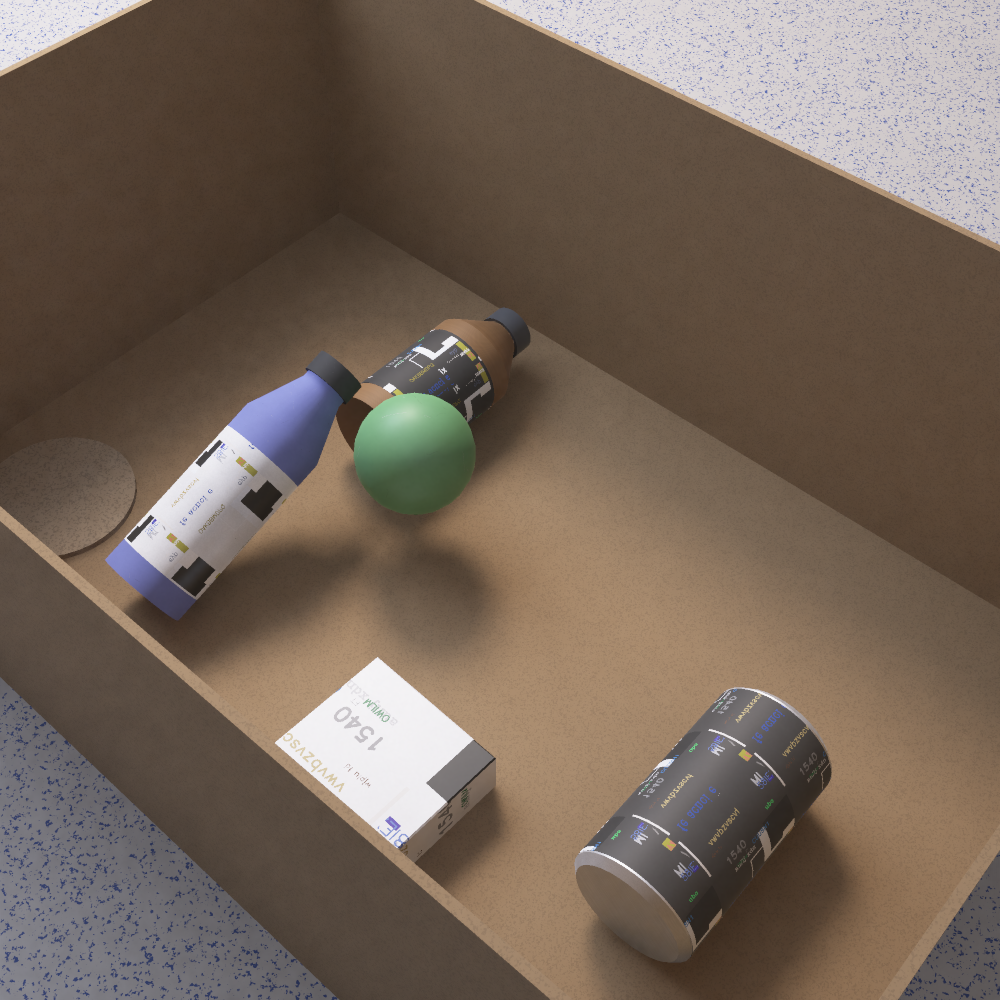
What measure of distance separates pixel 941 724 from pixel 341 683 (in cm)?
31.7

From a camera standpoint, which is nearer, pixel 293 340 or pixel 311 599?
pixel 311 599

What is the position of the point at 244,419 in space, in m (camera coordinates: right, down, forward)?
(-0.138, -0.043, 0.720)

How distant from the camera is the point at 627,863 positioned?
58.0 centimetres

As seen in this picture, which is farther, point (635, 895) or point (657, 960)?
point (657, 960)

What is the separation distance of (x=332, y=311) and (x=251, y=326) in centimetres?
5.5

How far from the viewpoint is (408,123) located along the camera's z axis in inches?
33.47

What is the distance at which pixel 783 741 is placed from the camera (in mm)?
620

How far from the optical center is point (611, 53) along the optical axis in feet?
3.630

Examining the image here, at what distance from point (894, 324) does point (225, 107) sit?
0.428m

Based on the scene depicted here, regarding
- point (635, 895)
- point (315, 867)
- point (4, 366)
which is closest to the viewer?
point (315, 867)

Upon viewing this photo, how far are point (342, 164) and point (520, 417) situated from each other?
0.776 ft

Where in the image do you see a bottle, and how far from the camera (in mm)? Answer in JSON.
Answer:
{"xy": [232, 488], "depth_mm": 708}

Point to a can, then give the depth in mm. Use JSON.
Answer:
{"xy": [703, 823], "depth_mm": 592}

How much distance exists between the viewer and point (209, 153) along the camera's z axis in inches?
32.92

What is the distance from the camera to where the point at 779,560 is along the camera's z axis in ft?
2.520

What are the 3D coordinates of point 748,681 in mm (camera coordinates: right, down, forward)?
(133, 97, 716)

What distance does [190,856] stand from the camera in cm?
65.0

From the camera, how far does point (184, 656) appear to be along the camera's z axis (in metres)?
0.723
